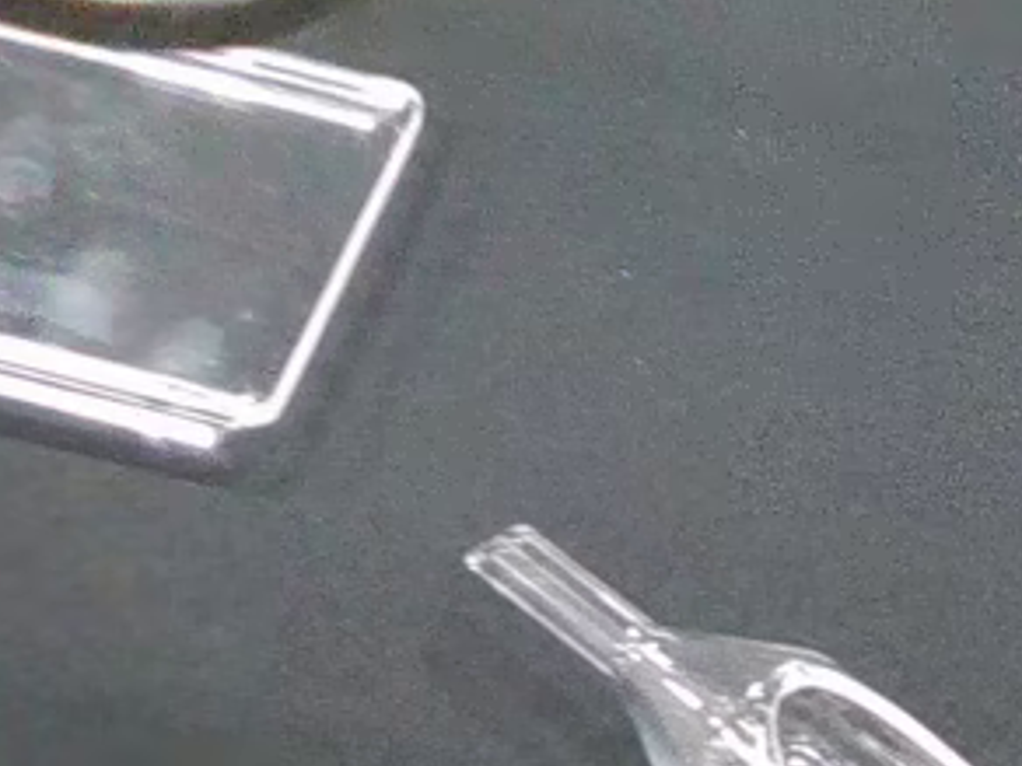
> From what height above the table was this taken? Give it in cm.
~28.3 cm
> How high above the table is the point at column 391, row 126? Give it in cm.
~0.0 cm
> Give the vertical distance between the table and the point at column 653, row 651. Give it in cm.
~1.6 cm
